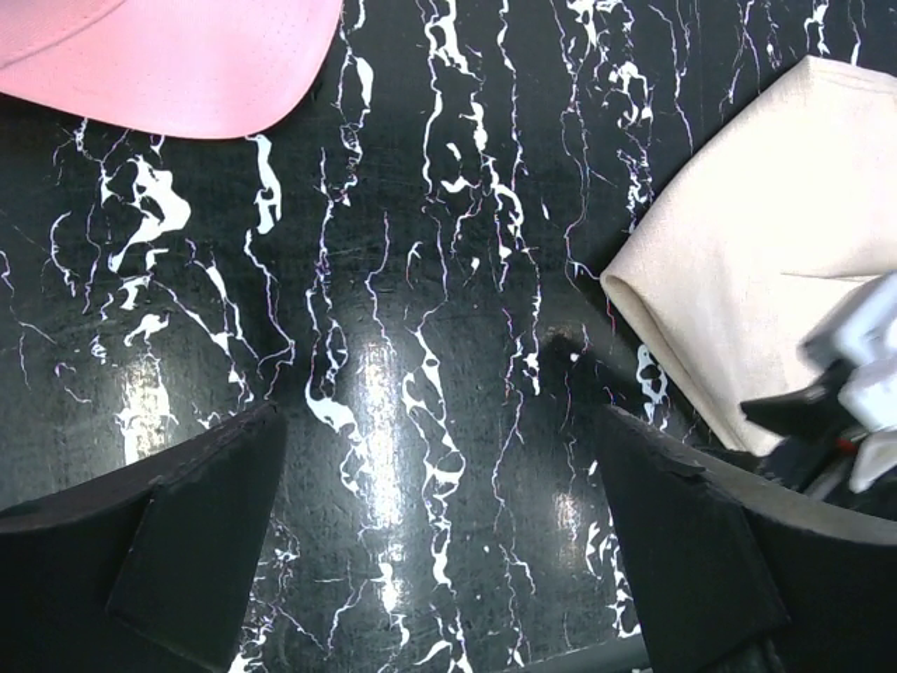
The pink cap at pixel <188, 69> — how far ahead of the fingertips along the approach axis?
About 177 mm, forward only.

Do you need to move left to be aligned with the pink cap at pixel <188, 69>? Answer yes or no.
yes

